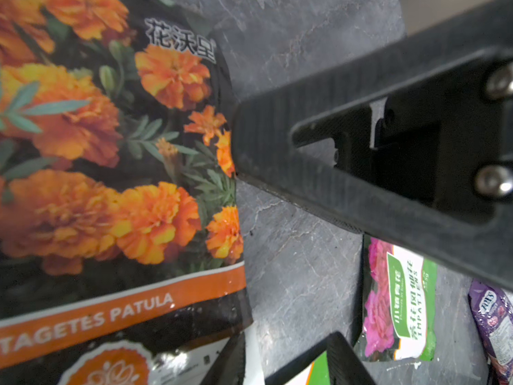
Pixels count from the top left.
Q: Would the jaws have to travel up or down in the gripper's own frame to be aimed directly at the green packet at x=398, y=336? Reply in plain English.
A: In the gripper's frame, pointing straight at the green packet at x=398, y=336 requires the gripper to move down.
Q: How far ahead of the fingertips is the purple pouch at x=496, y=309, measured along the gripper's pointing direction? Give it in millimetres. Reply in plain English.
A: The gripper's remaining advance to be level with the purple pouch at x=496, y=309 is 190mm.
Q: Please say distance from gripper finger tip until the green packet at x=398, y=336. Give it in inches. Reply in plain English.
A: Measured from the fingertips, the green packet at x=398, y=336 is 5in away.
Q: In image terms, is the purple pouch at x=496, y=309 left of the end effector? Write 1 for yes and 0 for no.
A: 0
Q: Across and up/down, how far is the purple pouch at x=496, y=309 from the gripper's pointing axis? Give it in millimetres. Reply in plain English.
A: The sideways and vertical offset from the gripper's axis to the purple pouch at x=496, y=309 is 331mm right and 205mm down.
